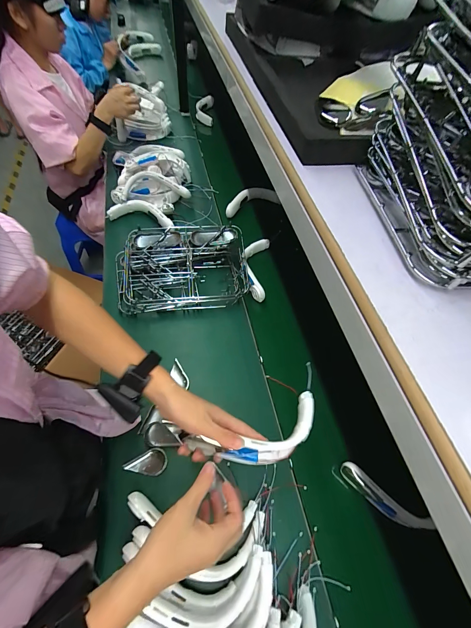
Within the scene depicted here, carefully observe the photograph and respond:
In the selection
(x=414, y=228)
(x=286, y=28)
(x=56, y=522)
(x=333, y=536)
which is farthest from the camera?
(x=333, y=536)

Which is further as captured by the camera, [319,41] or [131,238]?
[131,238]

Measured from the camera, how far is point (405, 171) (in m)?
0.357

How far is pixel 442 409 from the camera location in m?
0.215

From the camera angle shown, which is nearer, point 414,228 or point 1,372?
point 1,372

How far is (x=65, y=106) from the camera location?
92.6cm

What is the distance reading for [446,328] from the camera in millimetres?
258

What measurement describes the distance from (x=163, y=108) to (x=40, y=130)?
1.967 ft

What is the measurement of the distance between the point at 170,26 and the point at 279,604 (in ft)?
9.834

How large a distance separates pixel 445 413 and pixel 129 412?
37.1cm

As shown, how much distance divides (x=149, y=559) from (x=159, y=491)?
264 millimetres

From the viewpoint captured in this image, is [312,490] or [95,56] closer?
[312,490]

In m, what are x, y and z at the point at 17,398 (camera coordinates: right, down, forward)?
(-0.209, 0.081, 0.268)

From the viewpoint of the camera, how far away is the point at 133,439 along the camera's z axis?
1.943ft

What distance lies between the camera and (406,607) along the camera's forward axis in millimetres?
496

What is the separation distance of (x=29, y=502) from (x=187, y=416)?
7.02 inches

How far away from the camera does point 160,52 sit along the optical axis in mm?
1570

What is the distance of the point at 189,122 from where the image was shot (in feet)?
4.266

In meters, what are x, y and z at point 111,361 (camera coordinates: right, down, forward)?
(-0.173, 0.066, 0.389)

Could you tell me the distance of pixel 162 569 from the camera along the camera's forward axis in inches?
11.57

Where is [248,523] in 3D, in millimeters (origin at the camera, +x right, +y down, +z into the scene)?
(24, 376, 501)

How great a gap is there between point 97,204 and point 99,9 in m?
1.171

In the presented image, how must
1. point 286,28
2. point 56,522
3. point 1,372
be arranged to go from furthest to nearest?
1. point 286,28
2. point 56,522
3. point 1,372
